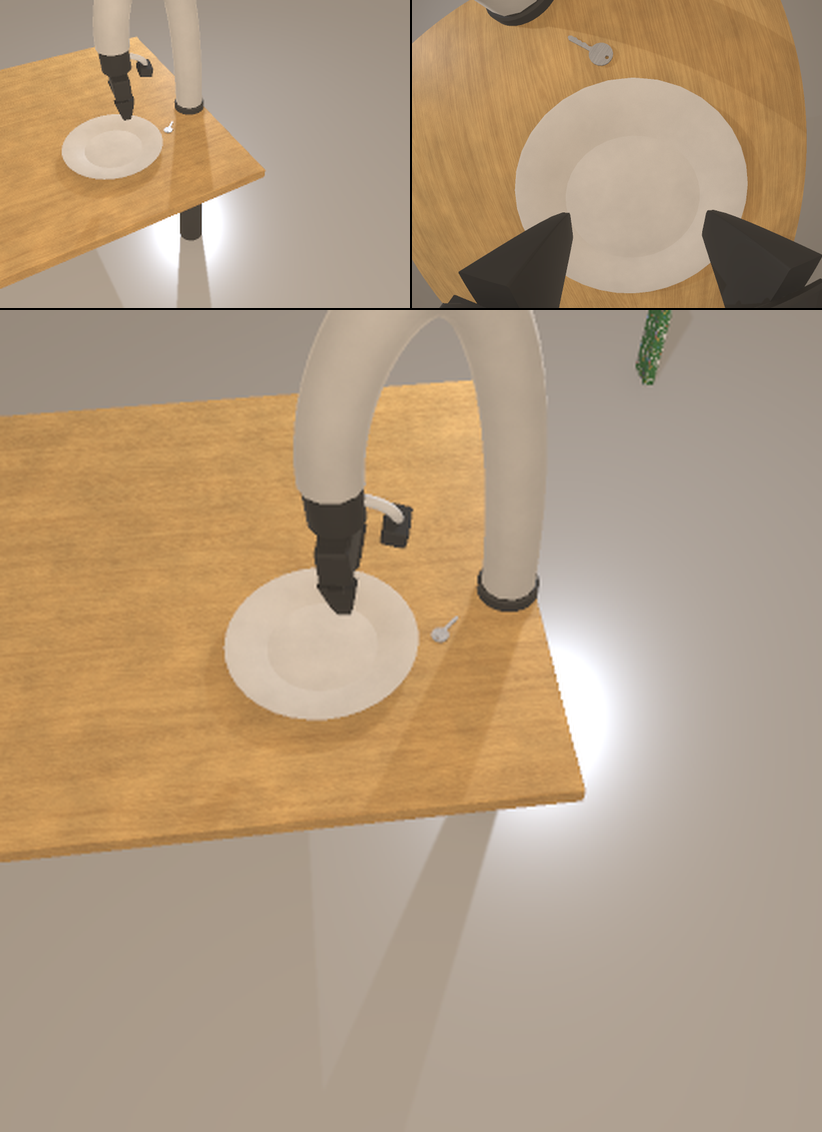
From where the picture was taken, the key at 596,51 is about 0.19 metres away.
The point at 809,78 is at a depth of 0.74 metres.
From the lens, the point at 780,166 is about 0.22 metres away.
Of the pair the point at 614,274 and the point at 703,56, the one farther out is the point at 614,274.
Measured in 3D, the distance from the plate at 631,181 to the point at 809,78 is 1.25 metres.
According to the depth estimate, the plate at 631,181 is 0.22 metres from the camera.
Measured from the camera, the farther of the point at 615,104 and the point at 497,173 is the point at 497,173.
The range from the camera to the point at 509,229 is 0.24 metres.
